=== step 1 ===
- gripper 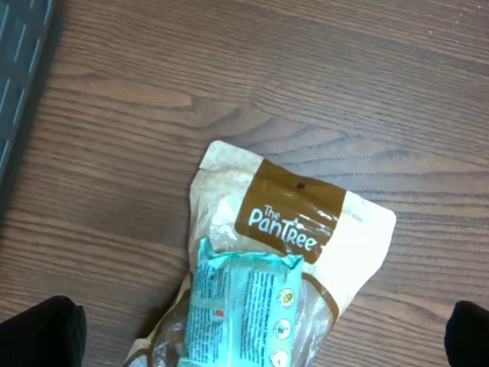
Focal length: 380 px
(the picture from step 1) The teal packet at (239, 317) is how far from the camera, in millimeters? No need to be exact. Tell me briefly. 241 mm from the camera.
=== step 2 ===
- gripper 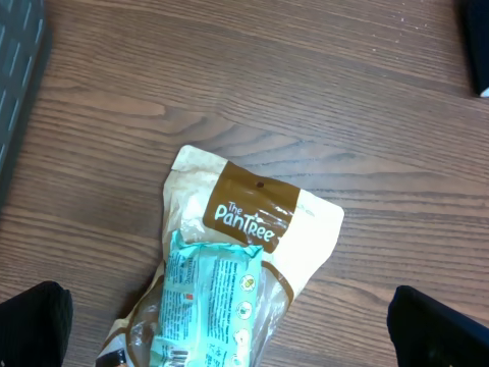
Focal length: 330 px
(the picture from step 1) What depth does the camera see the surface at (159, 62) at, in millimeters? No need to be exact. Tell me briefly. It's about 313 mm away.
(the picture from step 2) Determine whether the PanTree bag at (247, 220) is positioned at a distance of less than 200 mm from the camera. no
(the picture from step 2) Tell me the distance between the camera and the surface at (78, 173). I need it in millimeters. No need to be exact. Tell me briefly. The camera is 292 mm from the surface at (78, 173).
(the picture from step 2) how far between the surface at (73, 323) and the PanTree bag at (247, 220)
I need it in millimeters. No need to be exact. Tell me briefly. My estimate is 181 mm.
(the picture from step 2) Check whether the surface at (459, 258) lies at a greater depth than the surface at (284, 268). yes
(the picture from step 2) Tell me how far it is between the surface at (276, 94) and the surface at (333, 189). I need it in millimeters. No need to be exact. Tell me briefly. Straight line: 106 mm.
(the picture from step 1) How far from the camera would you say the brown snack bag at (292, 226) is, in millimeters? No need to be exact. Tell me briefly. About 267 mm.
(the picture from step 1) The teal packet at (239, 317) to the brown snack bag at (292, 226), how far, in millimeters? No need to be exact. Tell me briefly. I'd say 71 mm.
